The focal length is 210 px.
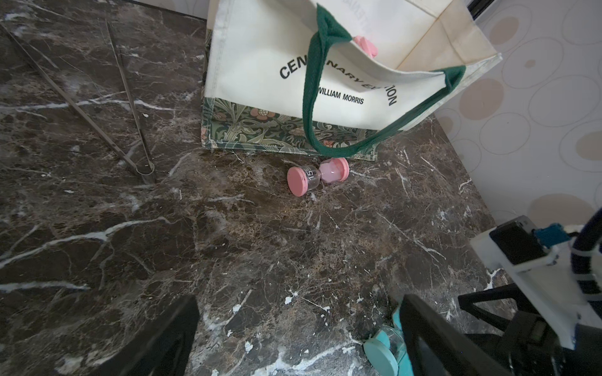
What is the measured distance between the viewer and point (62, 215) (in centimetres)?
21.3

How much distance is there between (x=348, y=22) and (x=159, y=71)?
0.303 meters

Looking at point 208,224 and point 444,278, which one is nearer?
point 208,224

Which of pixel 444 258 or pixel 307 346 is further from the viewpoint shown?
pixel 444 258

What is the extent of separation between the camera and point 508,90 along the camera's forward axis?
1.833 feet

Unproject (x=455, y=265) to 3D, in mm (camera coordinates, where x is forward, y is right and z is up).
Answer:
(425, 316, -148)

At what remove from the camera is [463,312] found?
15.08 inches

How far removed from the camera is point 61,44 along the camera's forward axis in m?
0.279

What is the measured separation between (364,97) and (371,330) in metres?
0.307

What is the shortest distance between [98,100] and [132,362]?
1.090 feet

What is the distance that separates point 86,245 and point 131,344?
21.6cm

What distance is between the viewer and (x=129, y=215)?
236mm

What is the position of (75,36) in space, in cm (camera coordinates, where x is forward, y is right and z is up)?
(29.0, -30.8, 19.4)

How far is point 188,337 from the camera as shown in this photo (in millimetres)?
88

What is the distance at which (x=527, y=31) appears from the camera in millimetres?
521

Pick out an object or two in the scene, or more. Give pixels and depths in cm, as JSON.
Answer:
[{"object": "cream canvas bag", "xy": [267, 71], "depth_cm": 22.9}]

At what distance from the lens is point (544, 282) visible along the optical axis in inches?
6.87

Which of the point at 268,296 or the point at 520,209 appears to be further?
the point at 520,209
